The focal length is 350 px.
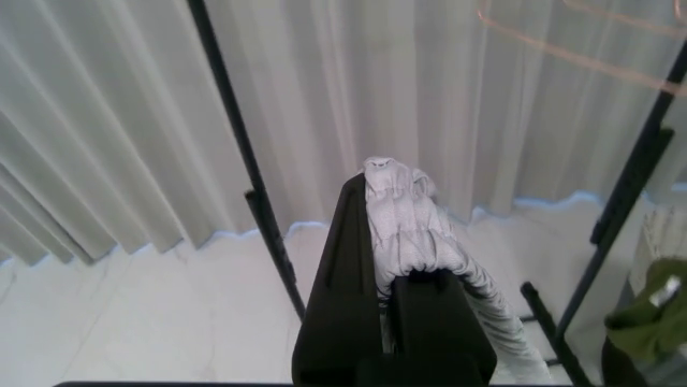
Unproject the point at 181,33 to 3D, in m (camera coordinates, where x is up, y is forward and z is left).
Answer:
(0.493, 1.058, 0.491)

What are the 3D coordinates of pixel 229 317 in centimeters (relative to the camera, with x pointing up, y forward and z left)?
(-45.4, 128.9, 42.0)

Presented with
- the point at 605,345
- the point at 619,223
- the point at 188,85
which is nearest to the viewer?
the point at 619,223

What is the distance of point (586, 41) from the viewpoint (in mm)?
1073

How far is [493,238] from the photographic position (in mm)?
1410

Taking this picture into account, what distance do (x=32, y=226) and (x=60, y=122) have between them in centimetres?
56.8

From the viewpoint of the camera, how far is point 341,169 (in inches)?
55.11

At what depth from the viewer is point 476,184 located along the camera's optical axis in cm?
137.6

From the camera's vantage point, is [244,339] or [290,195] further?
[290,195]

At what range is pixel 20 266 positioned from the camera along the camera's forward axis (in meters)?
1.620

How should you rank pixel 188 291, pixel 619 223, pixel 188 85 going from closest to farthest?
pixel 619 223 → pixel 188 85 → pixel 188 291

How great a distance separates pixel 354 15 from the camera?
104.1cm

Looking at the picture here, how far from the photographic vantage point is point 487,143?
127.9cm

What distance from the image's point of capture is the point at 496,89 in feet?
3.809

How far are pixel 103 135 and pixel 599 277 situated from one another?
1827 mm

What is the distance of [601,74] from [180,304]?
5.605 ft

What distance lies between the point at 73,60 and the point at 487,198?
1.551 metres

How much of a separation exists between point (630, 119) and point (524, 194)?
0.443 meters

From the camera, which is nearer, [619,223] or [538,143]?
[619,223]

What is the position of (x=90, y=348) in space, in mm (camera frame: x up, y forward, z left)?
(-560, 1257, 920)

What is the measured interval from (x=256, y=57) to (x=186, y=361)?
1.043 m

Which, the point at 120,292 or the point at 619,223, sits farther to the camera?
the point at 120,292

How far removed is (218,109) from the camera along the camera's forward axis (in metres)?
1.182
